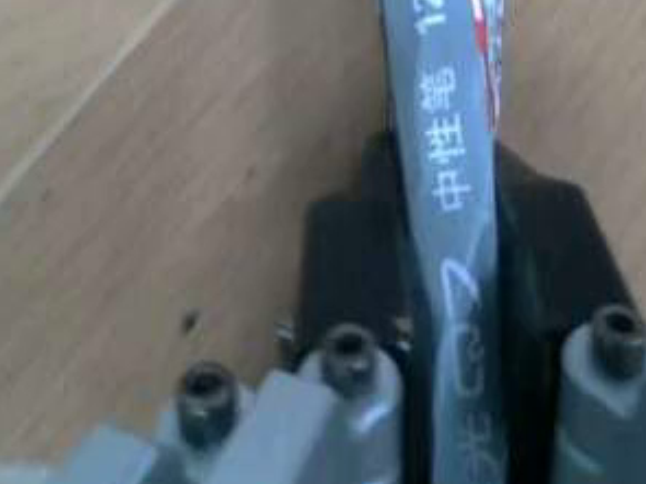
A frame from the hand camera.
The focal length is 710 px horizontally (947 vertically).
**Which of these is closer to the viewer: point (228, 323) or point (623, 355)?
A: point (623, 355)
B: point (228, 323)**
A

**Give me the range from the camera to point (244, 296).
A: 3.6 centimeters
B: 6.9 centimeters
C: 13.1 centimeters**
C

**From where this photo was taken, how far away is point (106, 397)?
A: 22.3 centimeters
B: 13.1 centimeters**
B

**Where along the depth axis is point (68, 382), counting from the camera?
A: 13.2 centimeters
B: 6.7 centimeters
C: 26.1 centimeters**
A

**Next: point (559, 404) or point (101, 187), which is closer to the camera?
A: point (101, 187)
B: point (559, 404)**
B

